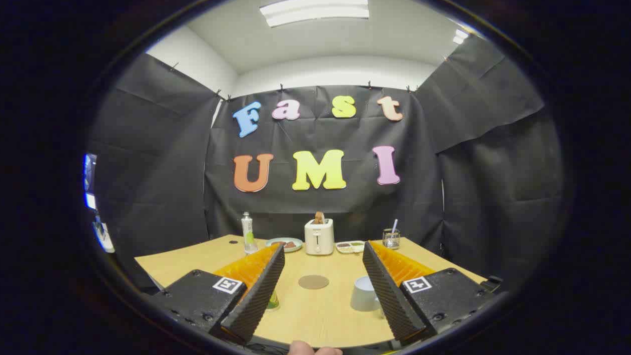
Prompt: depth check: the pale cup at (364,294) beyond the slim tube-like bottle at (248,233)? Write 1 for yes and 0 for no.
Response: 0

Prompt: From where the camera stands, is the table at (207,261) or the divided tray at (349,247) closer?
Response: The table

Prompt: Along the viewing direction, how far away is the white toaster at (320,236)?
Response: About 67.4 centimeters

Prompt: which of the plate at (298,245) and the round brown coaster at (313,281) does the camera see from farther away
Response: The plate

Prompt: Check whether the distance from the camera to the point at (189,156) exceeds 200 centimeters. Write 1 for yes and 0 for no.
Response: 0

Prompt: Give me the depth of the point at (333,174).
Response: About 102.6 centimeters

